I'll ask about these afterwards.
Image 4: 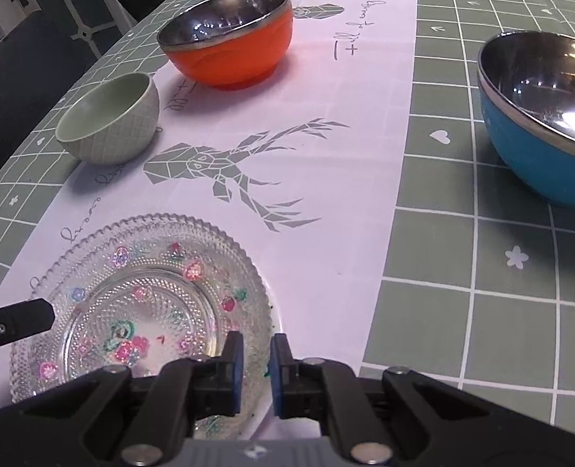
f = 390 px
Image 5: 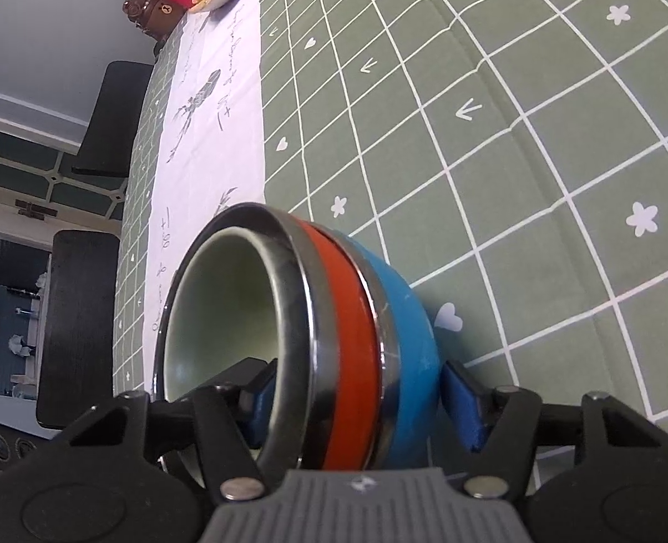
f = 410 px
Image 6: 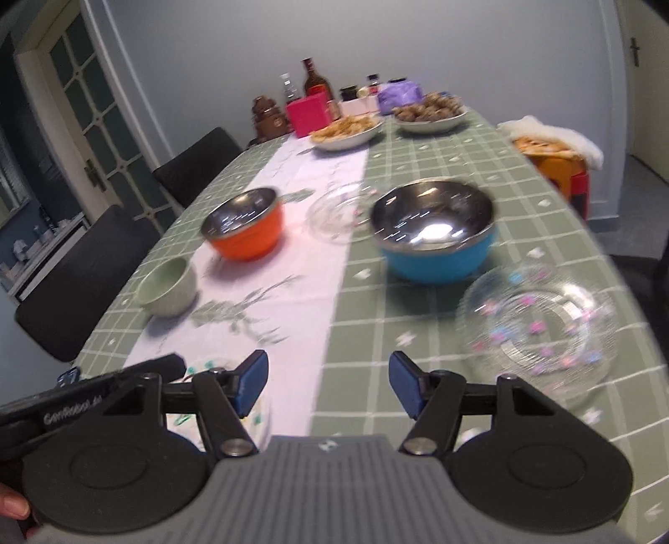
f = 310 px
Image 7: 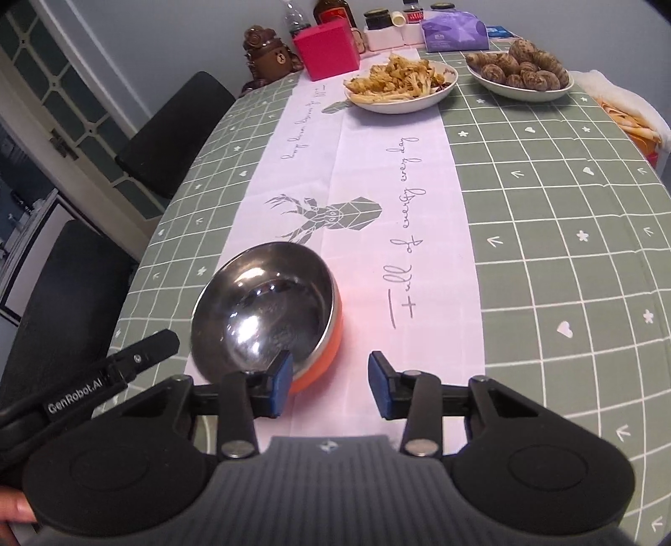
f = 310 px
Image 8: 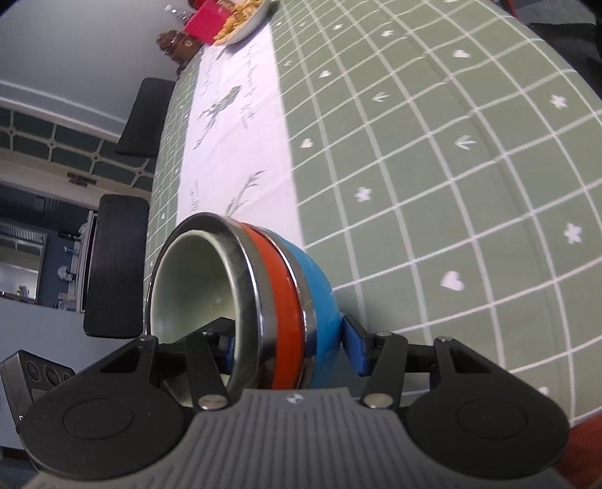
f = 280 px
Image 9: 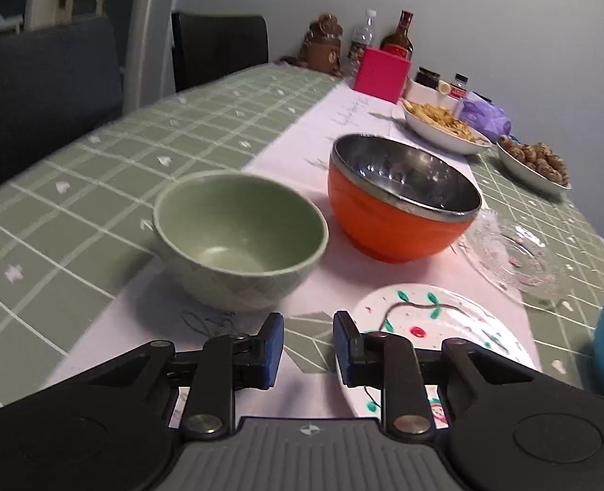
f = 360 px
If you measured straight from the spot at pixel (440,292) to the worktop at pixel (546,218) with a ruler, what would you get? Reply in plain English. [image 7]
Looks like 14.3 centimeters.

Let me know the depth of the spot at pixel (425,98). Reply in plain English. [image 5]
Close to 22.3 centimeters.

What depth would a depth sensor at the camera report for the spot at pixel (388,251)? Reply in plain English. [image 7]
I'd say 30.4 centimeters.

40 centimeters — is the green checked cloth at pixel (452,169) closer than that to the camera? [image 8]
yes

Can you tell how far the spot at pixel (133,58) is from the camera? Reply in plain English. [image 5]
Somewhere near 109.4 centimeters.

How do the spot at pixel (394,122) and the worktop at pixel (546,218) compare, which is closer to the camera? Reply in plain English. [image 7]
It's the worktop at pixel (546,218).

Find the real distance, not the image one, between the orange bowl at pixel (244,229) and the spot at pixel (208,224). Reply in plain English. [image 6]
Around 9.8 centimeters, point to point.

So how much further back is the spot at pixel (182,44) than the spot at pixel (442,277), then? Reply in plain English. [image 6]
Around 64.2 centimeters, I think.

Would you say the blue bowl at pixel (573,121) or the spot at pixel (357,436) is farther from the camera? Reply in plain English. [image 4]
It would be the blue bowl at pixel (573,121).

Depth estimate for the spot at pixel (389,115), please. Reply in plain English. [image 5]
Estimated at 24.2 centimeters.

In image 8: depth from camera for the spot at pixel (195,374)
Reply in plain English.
It's about 6.9 centimeters away.

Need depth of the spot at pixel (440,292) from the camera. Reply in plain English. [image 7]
The depth is 26.1 centimeters.

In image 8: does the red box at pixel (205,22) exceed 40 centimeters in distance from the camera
yes

